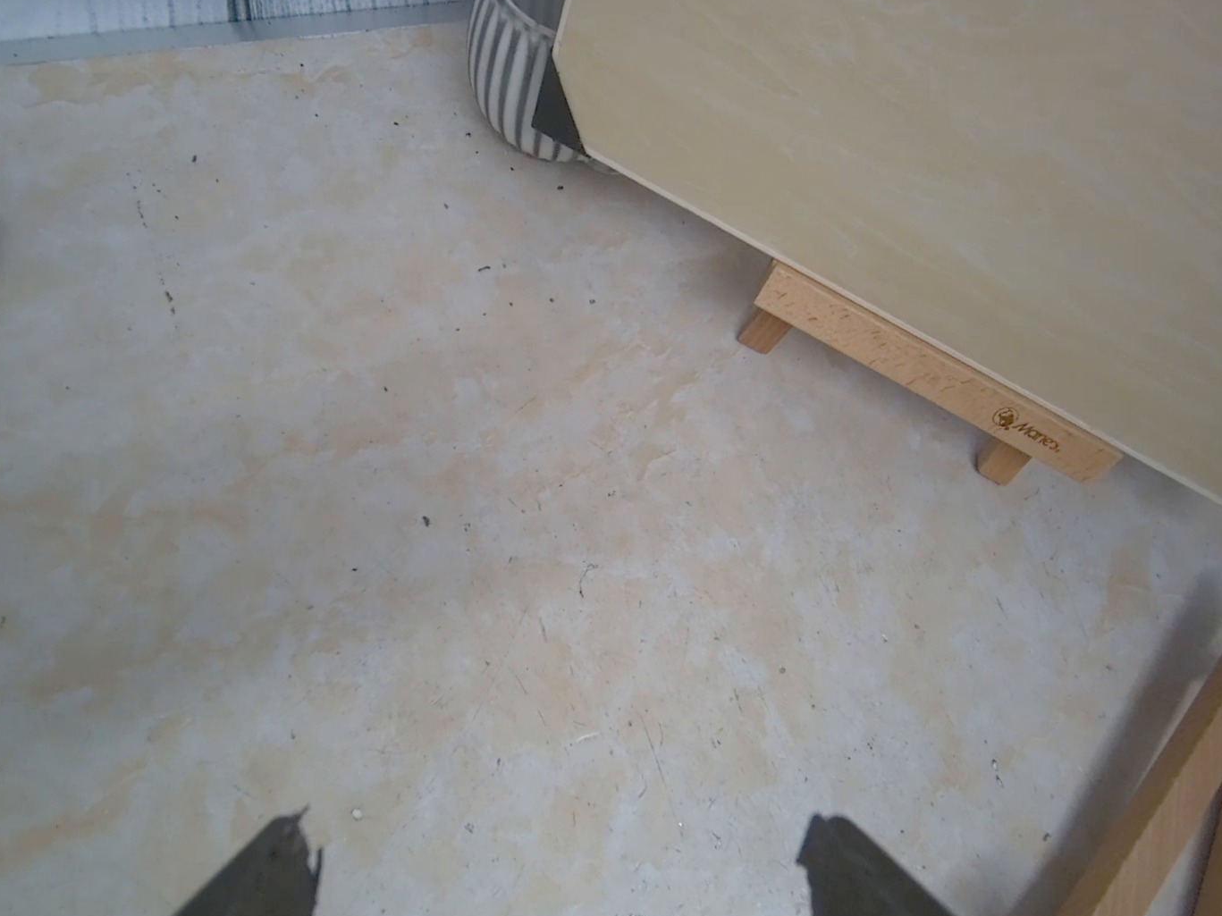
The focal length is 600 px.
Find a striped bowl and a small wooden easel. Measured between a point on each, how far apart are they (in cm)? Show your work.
Striped bowl: pixel (511, 68), depth ≈ 29.4 cm
Small wooden easel: pixel (919, 373), depth ≈ 28.5 cm
Difference in the image plane ≈ 24.1 cm
Depth difference = 29.4 − 28.5 = 0.9 cm
Straight-line distance = √(difference in the image plane² + depth difference²) = √(24.1² + 0.9²) = 24.1 cm
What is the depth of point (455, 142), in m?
0.350
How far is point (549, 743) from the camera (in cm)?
25.4
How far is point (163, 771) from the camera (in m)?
0.226
